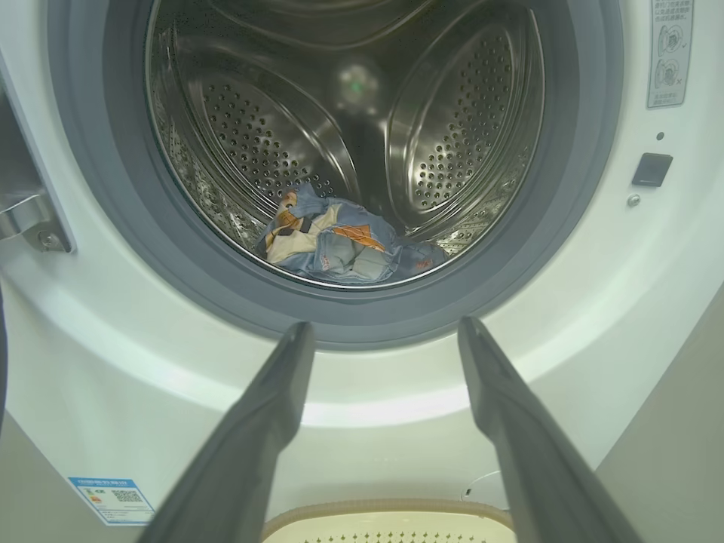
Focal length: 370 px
range to the drum located at (254, 136) ... 23.0 in
more distant of the clothes located at (345, 244) / point (75, 251) ... The clothes located at (345, 244)
point (650, 41) range from camera ... 7.7 in
est. distance the clothes located at (345, 244) to the drum located at (254, 136) ... 12.5 in
